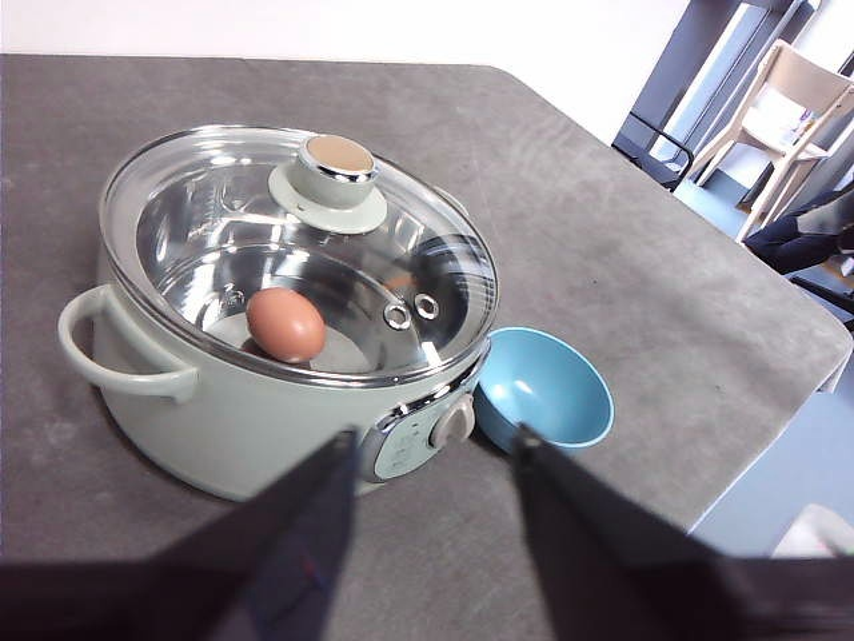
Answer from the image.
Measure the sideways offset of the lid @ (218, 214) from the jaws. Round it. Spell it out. Left: fifteen centimetres
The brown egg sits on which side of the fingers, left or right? Left
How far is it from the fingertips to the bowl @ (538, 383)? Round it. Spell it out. Forty centimetres
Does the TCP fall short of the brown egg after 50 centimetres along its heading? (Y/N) N
